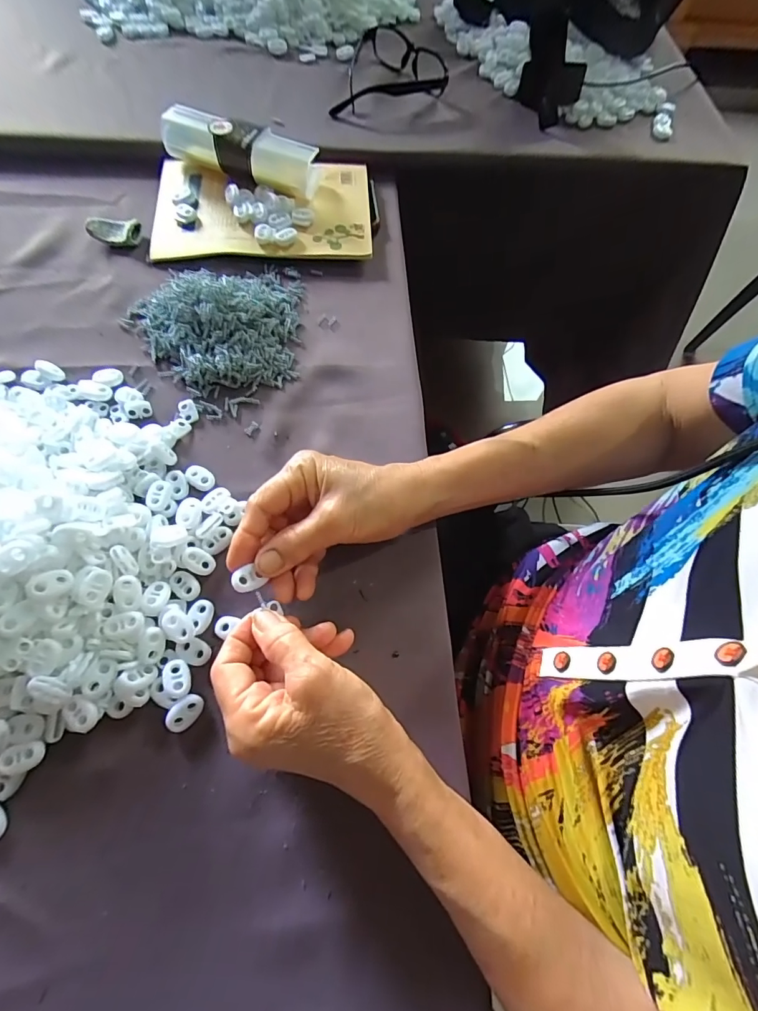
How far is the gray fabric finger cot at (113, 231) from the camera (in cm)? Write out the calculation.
Opposite edges: (85, 230), (141, 232)
True span: about 5.3 cm
Span in the image = sqrt((141 - 85)^2 + (232 - 230)^2) = 56 px
Focal length: about 440 px
Depth = focal length * true span / span in the image = 440 * 5.3 / 56 = 41.6 cm
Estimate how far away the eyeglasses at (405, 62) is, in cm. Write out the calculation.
Opposite edges: (329, 109), (448, 82)
True span: about 14.3 cm
Span in the image = sqrt((448 - 329)^2 + (109 - 82)^2) = 122 px
Depth = focal length * true span / span in the image = 440 * 14.3 / 122 = 51.6 cm
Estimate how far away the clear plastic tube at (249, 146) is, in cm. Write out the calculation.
Opposite edges: (160, 131), (313, 171)
True span: about 15.3 cm
Span in the image = sqrt((313 - 160)^2 + (171 - 131)^2) = 158 px
Depth = focal length * true span / span in the image = 440 * 15.3 / 158 = 42.6 cm
